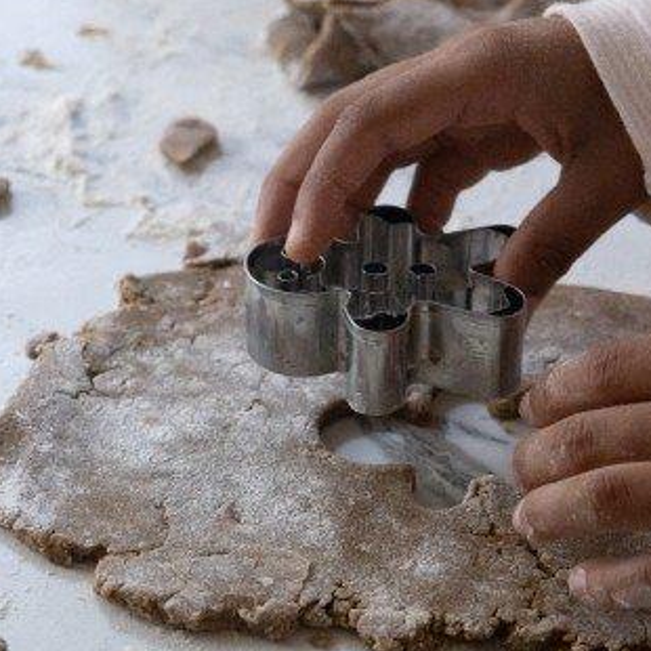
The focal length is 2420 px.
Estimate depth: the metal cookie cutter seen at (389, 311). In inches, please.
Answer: 25.3
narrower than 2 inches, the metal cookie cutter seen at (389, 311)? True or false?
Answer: false
